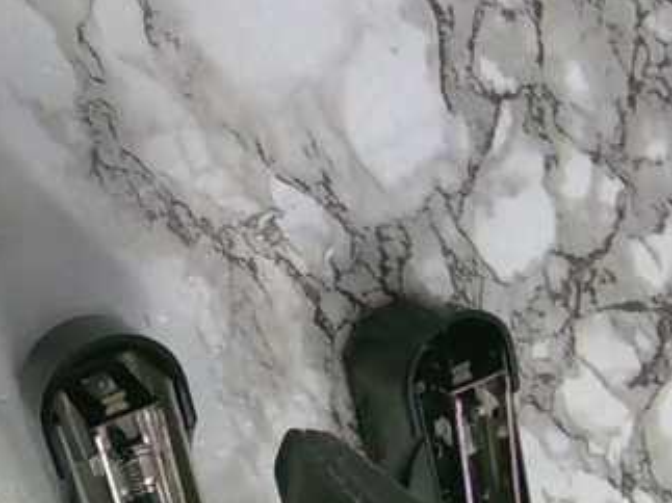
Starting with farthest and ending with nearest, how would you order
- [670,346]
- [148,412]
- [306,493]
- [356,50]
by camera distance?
[670,346] > [356,50] > [148,412] > [306,493]

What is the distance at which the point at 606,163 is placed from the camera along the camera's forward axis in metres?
0.23

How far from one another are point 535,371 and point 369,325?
5.3 centimetres

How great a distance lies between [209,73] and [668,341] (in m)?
0.15

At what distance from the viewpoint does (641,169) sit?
231mm

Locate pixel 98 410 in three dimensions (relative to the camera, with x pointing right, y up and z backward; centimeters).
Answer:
(-4.3, -2.9, -15.8)

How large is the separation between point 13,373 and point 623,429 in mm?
164

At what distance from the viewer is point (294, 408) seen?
203mm

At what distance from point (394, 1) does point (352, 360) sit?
0.249 feet

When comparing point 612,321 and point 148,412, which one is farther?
point 612,321

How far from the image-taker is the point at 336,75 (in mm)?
186

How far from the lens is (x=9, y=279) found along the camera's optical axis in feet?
0.54

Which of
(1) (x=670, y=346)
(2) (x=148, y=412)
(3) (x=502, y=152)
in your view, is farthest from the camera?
(1) (x=670, y=346)

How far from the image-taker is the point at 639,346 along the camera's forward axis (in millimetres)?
248

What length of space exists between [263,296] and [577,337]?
8.8cm

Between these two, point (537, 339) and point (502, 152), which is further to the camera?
point (537, 339)

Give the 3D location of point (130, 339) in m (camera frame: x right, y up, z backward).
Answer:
(-0.039, -0.017, -0.166)

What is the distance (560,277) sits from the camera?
22.9 cm

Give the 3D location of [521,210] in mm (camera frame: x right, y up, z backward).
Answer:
(40, 9, -218)

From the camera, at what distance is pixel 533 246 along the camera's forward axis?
8.76 inches

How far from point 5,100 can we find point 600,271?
148mm

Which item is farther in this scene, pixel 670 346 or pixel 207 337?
pixel 670 346

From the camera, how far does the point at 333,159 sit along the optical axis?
0.626ft
